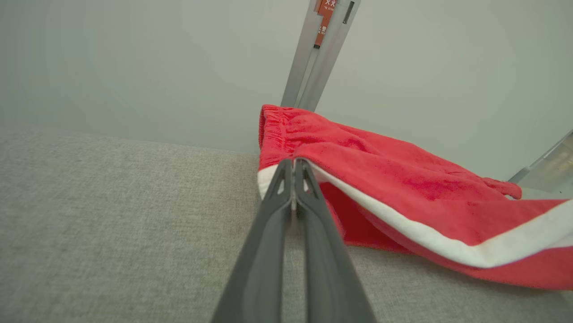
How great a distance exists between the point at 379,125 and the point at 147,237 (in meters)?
0.516

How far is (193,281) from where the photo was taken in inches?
4.22

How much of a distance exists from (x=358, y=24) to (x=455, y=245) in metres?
0.375

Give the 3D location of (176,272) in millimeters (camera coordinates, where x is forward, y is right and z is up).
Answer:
(108, -56, -60)

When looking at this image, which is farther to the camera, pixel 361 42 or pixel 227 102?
pixel 227 102

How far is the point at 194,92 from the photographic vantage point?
0.433 m

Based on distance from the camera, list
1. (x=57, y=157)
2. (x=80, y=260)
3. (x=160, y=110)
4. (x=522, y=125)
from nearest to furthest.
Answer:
(x=80, y=260) → (x=57, y=157) → (x=160, y=110) → (x=522, y=125)

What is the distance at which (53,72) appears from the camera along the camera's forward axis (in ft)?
1.229

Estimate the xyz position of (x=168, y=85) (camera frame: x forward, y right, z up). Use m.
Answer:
(0.418, -0.230, 0.132)

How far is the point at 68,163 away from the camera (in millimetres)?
143

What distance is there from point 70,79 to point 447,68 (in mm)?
742

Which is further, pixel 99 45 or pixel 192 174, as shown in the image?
pixel 99 45

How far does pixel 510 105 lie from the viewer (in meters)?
0.526

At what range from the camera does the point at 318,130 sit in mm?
184

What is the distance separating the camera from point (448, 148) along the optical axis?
59.5 centimetres

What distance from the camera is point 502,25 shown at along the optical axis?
40.0 cm

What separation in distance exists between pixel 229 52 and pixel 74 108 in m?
0.338

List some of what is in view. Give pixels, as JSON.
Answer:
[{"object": "garment", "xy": [402, 180]}]
